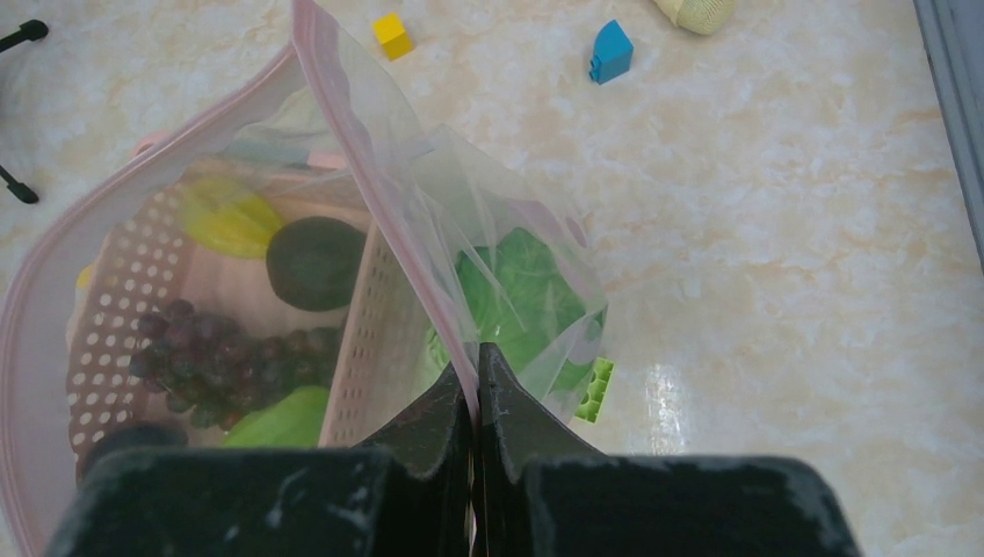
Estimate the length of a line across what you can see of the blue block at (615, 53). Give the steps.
Actual span ≈ 3.1 cm
Opposite edges: (594, 49), (630, 57)
Span in pixels = √((630 - 594)² + (57 - 49)²) = 37 px
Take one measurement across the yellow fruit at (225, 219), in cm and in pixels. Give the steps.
Actual span ≈ 5.5 cm
Opposite edges: (209, 247), (244, 188)
Span in pixels = √((244 - 209)² + (247 - 188)²) = 69 px
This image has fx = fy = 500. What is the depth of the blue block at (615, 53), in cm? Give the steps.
Depth = focal length · actual span / span in pixels = 500 · 3.1 / 37 = 41.9 cm
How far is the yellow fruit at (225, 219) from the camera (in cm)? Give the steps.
Depth = focal length · actual span / span in pixels = 500 · 5.5 / 69 = 39.9 cm
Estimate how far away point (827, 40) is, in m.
0.42
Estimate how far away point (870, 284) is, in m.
0.38
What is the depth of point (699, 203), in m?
0.40
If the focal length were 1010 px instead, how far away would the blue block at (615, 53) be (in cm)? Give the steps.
Depth = focal length · actual span / span in pixels = 1010 · 3.1 / 37 = 84.6 cm
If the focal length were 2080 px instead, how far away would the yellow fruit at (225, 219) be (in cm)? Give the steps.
Depth = focal length · actual span / span in pixels = 2080 · 5.5 / 69 = 165.8 cm
